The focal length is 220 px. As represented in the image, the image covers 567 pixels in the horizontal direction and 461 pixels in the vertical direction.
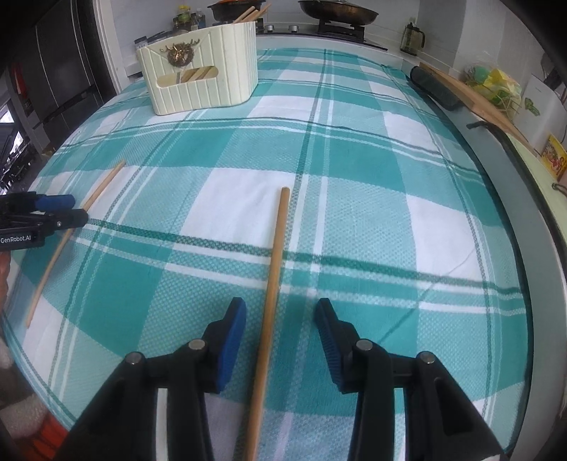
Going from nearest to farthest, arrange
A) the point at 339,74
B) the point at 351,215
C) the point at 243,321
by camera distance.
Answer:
the point at 243,321 → the point at 351,215 → the point at 339,74

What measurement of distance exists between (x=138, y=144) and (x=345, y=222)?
26.8 cm

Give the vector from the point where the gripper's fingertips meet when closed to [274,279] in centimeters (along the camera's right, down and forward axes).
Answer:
(-0.4, -1.6, 0.3)

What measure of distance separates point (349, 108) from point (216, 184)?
0.716 feet

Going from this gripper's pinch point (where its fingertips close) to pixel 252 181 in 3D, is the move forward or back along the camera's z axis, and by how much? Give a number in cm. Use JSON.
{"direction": "forward", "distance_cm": 4.6}

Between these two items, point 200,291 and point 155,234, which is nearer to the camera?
point 200,291

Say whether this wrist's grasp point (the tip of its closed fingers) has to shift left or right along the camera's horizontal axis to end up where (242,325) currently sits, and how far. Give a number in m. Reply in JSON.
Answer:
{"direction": "left", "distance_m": 0.021}

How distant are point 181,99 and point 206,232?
0.235m

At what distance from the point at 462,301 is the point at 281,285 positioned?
140 millimetres

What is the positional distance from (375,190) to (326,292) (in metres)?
0.101

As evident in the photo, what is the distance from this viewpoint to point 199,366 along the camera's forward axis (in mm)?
68

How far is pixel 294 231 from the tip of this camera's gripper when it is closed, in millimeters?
52

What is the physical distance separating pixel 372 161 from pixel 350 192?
56 millimetres

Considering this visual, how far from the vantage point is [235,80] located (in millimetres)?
221

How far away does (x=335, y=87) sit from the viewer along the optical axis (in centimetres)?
29.4

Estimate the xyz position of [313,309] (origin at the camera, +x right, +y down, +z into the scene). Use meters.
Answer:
(0.020, 0.038, 0.124)

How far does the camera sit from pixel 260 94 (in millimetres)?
273

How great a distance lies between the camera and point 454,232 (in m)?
0.149

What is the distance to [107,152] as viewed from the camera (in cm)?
22.1

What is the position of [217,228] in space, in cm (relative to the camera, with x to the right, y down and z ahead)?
(-4.5, -1.2, 15.3)

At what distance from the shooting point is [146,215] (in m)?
0.160

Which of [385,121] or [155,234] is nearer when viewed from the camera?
[155,234]

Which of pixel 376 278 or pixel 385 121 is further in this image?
pixel 385 121

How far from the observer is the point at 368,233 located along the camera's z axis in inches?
5.85

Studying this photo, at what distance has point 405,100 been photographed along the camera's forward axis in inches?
11.65

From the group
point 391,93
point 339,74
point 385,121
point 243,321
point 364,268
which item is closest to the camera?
point 243,321

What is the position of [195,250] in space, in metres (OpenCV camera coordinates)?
(-0.059, 0.003, 0.144)
